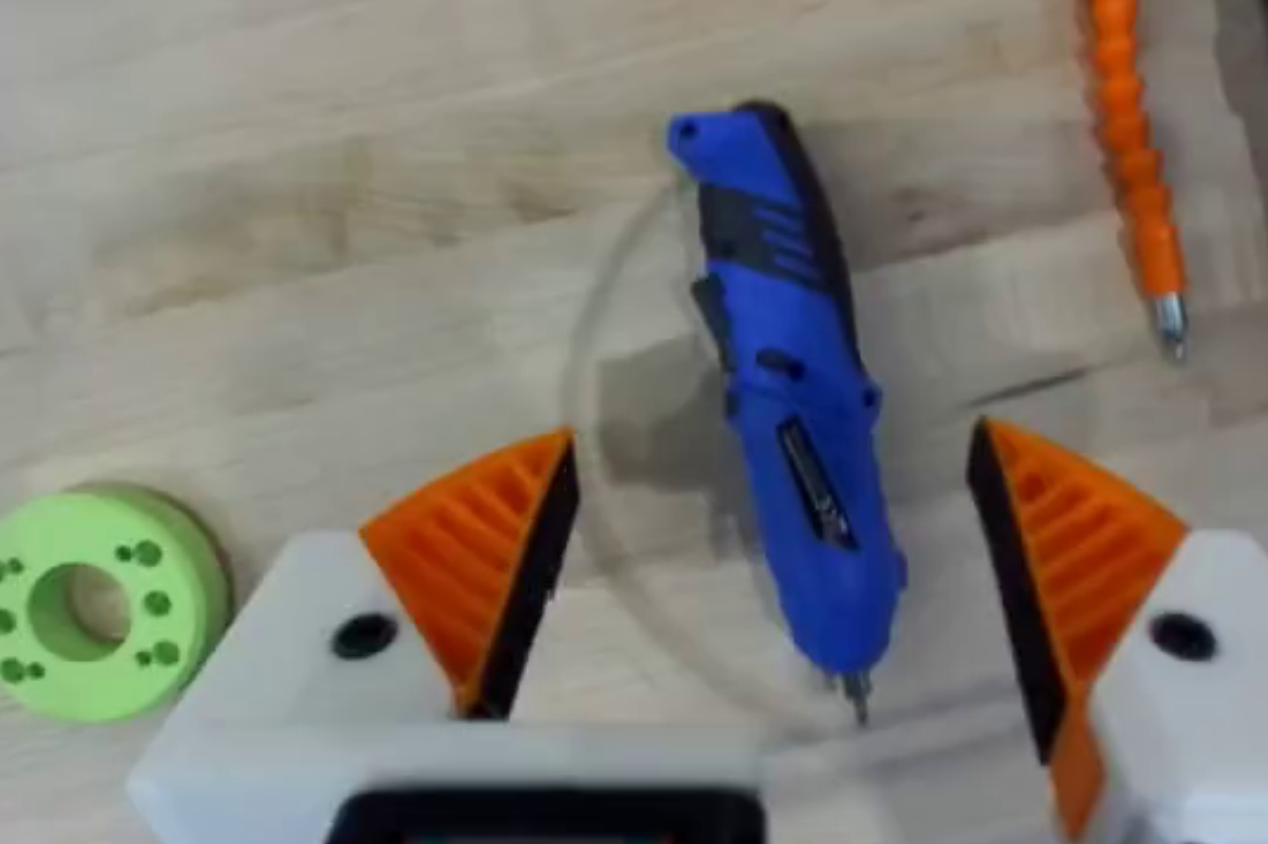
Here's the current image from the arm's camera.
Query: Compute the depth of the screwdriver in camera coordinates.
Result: 30 cm
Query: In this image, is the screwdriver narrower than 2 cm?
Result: nope
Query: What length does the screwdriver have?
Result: 20 cm
